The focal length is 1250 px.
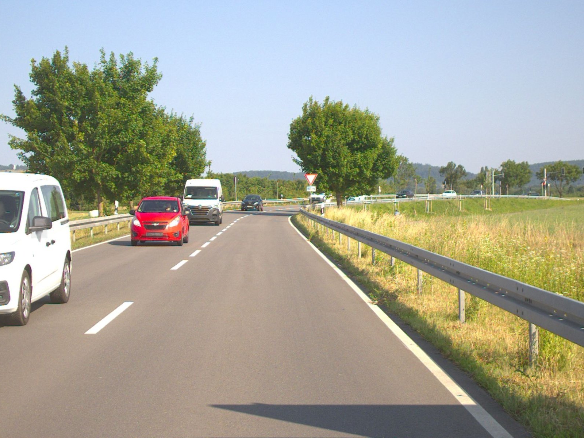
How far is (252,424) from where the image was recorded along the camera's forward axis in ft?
27.7

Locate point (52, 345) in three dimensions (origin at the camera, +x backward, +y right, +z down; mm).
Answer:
(-12648, -2424, 1269)

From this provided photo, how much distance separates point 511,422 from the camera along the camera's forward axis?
28.1 feet

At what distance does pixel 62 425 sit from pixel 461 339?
560 cm

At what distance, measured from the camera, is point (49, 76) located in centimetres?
6849

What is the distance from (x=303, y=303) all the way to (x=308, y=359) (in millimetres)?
6030

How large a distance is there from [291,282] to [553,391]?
12566 millimetres

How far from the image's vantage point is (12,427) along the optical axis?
8165 mm

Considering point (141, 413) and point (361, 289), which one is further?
point (361, 289)

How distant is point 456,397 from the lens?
9.60 meters

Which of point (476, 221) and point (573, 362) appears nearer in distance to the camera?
point (573, 362)

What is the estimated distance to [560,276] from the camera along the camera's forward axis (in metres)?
19.1

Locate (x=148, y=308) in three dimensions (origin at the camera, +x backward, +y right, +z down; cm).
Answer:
(-1678, -193, 120)

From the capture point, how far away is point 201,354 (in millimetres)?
12136

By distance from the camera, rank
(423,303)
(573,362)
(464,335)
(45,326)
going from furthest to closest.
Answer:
(423,303) > (45,326) > (464,335) > (573,362)

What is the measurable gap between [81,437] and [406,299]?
1026cm

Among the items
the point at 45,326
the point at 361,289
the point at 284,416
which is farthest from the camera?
the point at 361,289

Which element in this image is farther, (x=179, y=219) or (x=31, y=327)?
(x=179, y=219)

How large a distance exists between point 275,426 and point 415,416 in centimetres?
107

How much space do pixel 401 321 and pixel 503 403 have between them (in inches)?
244

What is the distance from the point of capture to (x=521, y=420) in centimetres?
862

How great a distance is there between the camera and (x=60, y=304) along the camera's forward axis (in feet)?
56.1

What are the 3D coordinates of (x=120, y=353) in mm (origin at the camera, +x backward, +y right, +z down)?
(-12142, -1665, 1303)
